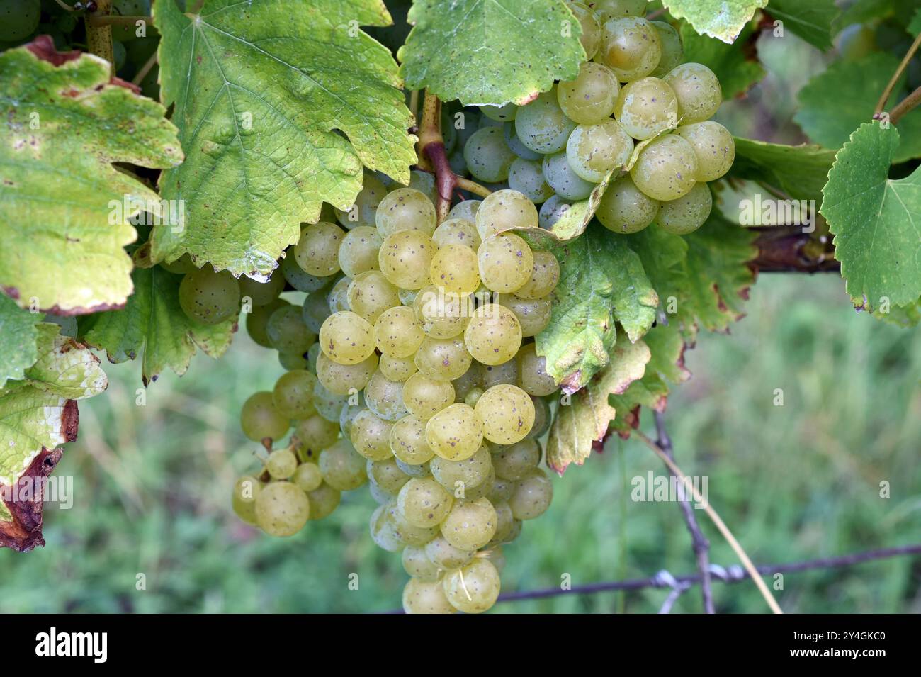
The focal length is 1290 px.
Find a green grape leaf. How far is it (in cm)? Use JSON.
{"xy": [156, 327], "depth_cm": 34.7}
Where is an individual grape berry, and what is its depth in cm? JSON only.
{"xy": [666, 168], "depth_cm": 31.0}
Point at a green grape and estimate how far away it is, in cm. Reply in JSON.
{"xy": [543, 125], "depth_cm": 31.7}
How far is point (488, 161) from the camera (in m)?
0.34
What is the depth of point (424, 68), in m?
0.30
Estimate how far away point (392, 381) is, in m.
0.34
